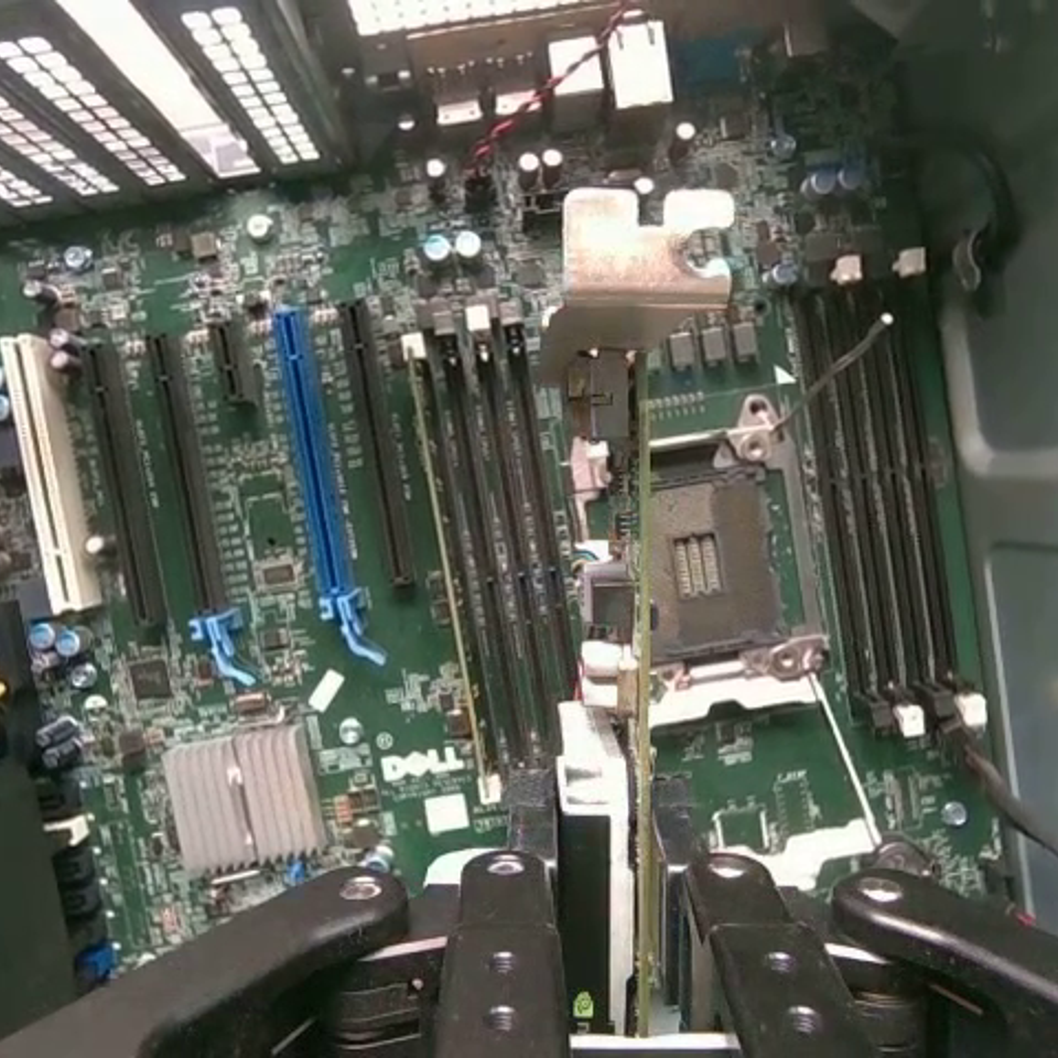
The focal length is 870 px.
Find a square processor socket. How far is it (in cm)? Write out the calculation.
Location: (715, 589)
Endpoints: (704, 474), (719, 655)
Span in the image = √((719 − 704)² + (655 − 474)²) = 182 px
Actual span ≈ 5.9 cm
Depth = focal length × actual span ÷ span in the image = 870 × 5.9 ÷ 182 = 28.2 cm
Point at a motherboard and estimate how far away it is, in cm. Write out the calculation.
Location: (289, 505)
Endpoints: (19, 599), (951, 458)
Span in the image = √((951 − 19)² + (599 − 458)²) = 943 px
Actual span ≈ 30.8 cm
Depth = focal length × actual span ÷ span in the image = 870 × 30.8 ÷ 943 = 28.4 cm
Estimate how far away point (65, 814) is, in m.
0.28
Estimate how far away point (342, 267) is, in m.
0.28
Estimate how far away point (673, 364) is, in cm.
28.0
